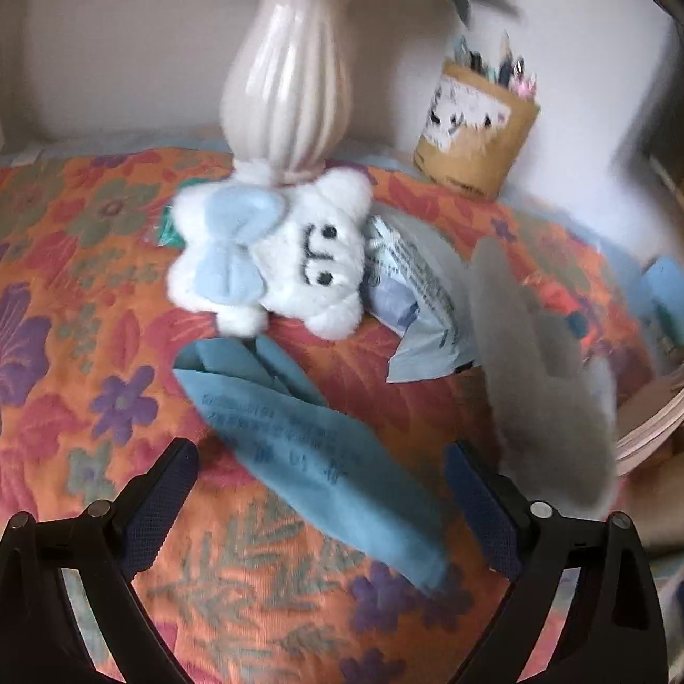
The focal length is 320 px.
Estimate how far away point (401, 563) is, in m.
0.091
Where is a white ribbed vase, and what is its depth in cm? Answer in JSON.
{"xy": [285, 89], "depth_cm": 14.4}
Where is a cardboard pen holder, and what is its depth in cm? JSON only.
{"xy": [475, 131], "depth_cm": 19.8}
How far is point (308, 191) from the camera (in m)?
0.117
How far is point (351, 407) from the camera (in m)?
0.136
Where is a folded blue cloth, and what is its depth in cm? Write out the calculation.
Location: (307, 446)
Edges: (284, 501), (358, 420)
Apparent size = sqrt((358 - 284)^2 + (501 - 420)^2) = 110 px
Actual size ≈ 4.0 cm
Distance from the camera = focal length * actual size / apparent size = 320 * 4.0 / 110 = 11.6 cm
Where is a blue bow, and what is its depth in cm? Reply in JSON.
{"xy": [231, 273], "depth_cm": 12.1}
